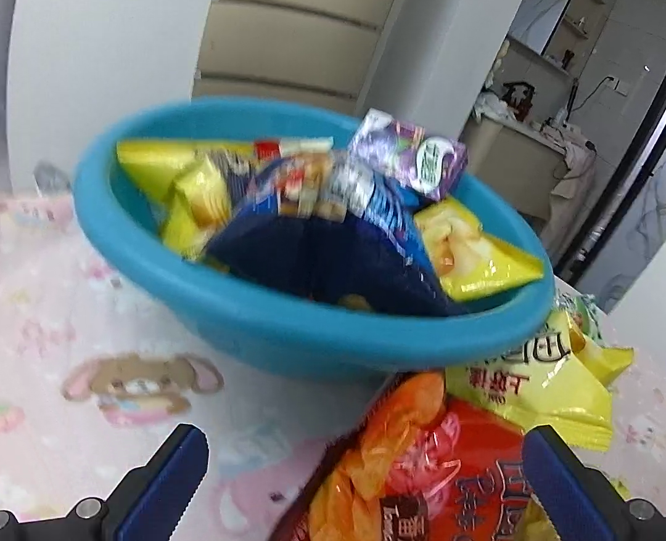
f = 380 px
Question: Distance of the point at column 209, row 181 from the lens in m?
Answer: I'd say 0.23m.

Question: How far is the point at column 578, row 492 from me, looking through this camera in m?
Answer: Looks like 0.07m.

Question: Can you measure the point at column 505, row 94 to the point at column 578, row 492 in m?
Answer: I get 2.14m.

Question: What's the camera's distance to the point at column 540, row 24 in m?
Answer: 1.54m from the camera.

